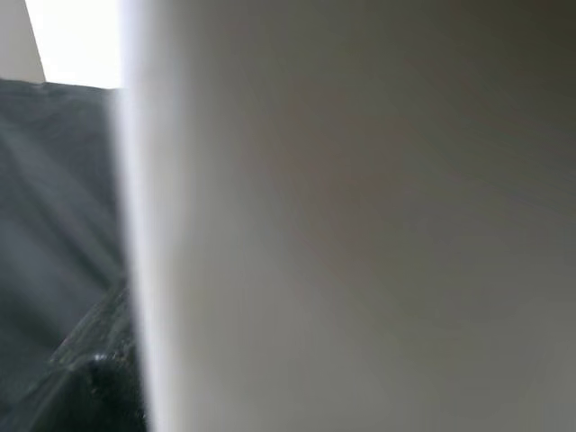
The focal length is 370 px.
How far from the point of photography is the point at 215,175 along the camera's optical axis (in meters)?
0.072

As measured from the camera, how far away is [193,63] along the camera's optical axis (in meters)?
0.079

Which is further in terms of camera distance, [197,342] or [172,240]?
[197,342]

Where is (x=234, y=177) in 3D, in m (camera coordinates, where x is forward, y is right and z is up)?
(0.078, -0.012, 0.007)

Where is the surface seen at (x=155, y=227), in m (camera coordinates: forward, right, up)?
(0.071, -0.026, -0.003)

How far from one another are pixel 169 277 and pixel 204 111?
1.36 inches

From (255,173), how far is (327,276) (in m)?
0.033

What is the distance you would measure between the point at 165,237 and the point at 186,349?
0.046 m

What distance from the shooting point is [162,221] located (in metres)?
0.067

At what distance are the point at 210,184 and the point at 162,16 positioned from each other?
0.054 meters

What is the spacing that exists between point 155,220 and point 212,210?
0.037 feet

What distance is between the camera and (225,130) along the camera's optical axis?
0.253 ft

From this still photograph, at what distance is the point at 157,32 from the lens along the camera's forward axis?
0.295ft

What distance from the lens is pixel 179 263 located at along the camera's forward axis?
0.219 ft

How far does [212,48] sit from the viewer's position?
80mm

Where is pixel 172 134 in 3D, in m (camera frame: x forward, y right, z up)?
(0.075, -0.024, 0.016)

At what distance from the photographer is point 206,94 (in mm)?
77

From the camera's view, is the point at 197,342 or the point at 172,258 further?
the point at 197,342

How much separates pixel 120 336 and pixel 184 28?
6.8cm

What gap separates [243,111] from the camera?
0.092 metres
